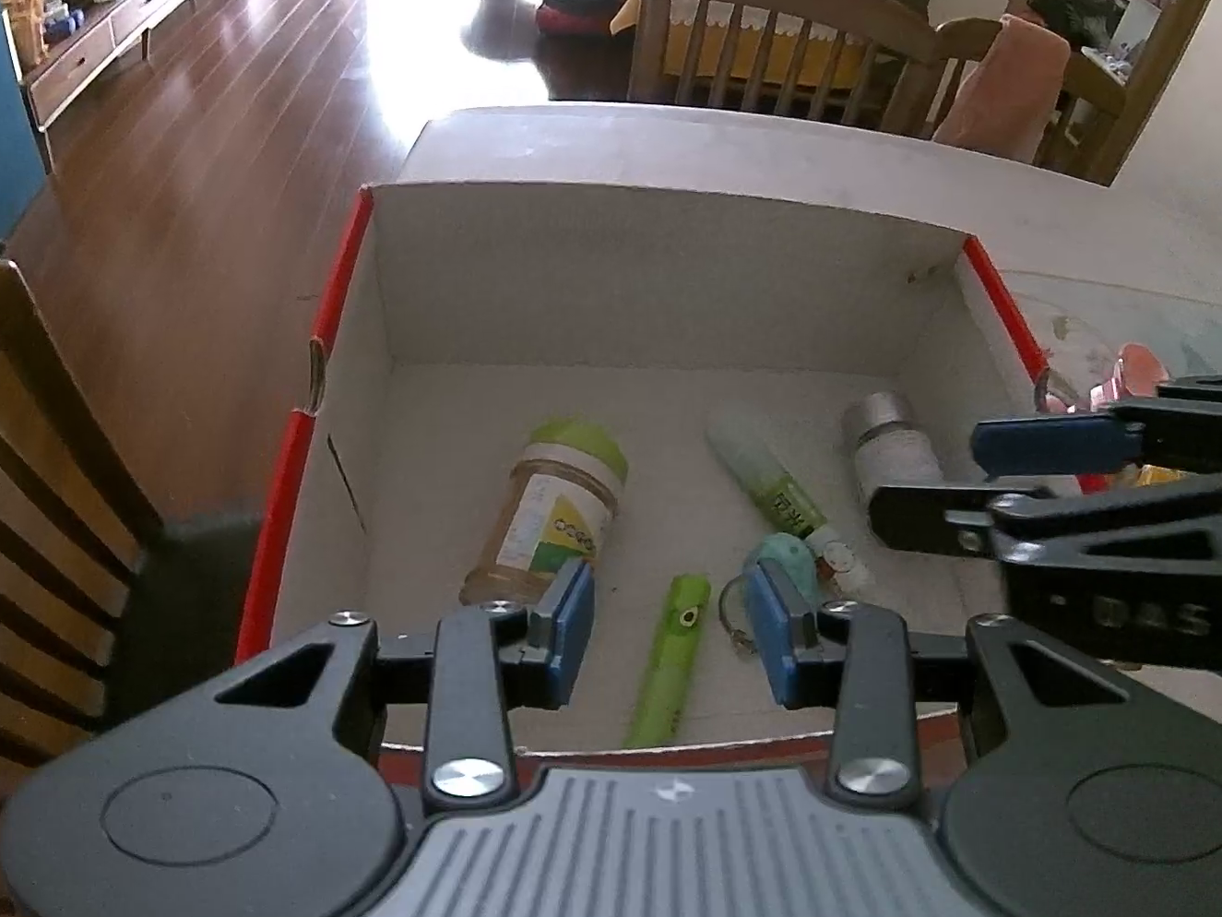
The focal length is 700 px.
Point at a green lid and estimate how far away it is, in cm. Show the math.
Pixel: (575, 433)
Endpoints: (542, 424), (626, 459)
Span in pixels = √((626 − 542)² + (459 − 424)²) = 91 px
Real span ≈ 3.6 cm
Distance from the camera = focal length × real span ÷ span in pixels = 700 × 3.6 ÷ 91 = 27.7 cm
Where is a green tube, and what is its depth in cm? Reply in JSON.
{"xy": [677, 633], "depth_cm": 25.3}
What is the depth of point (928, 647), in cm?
10.2
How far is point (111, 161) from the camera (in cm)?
149.4
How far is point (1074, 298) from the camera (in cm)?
48.0
